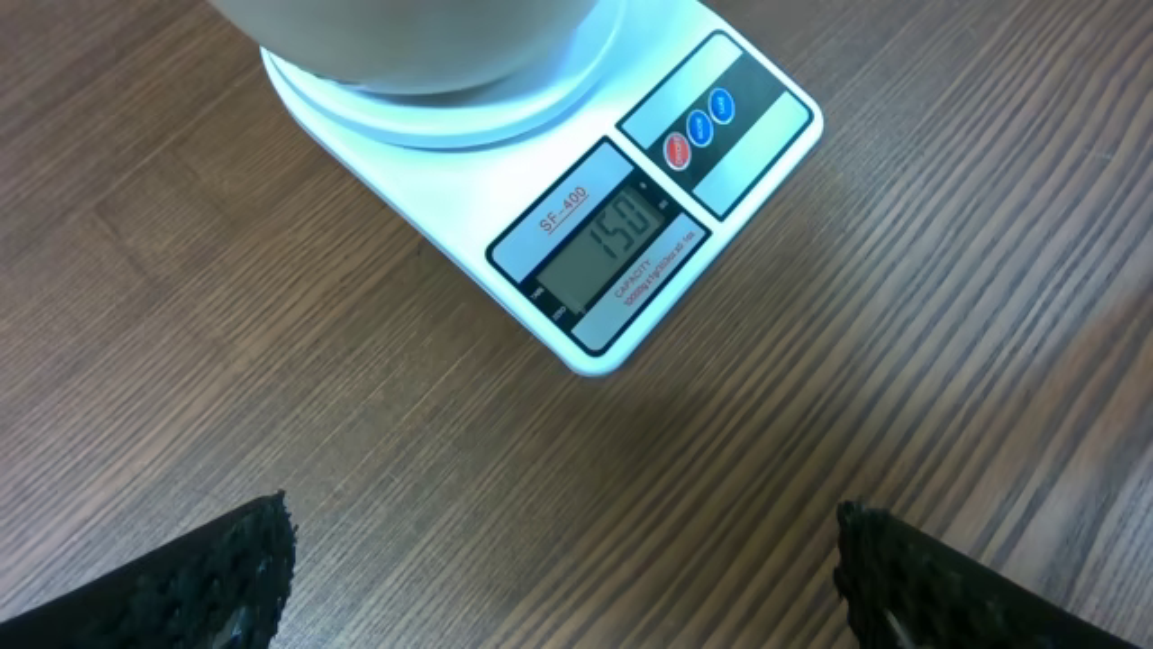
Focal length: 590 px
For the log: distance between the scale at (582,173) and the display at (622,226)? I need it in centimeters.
2.5
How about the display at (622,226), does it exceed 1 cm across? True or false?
true
